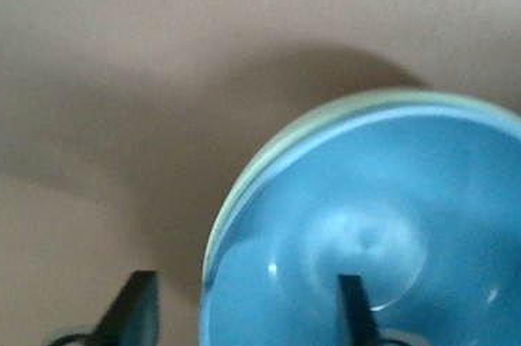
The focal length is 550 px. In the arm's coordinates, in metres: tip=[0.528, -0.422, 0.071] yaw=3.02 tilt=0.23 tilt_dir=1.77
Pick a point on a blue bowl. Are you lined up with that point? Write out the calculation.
Blue bowl: at (434, 196)
Where the gripper would land: (245, 273)
Error right in the image ≈ 0.074 m
Error up in the image ≈ 0.013 m
Image right, in the arm's axes = (cos(yaw), sin(yaw)) = (cos(3.02), sin(3.02)) = (-0.993, 0.121)
Image up, in the arm's axes = (-sin(yaw), cos(yaw)) = (-0.121, -0.993)
Move = error right · image right + error up · image up = 0.074 · (-0.993, 0.121) + 0.013 · (-0.121, -0.993) = (-0.075, -0.004) m
New position = tip + move = (0.528, -0.422) + (-0.075, -0.004) = (0.453, -0.426) m
Length of the move = √((-0.075)² + (-0.004)²) = 0.075 m
Lined up (within 0.02 m)? 0.075 ≥ 0.02, so no
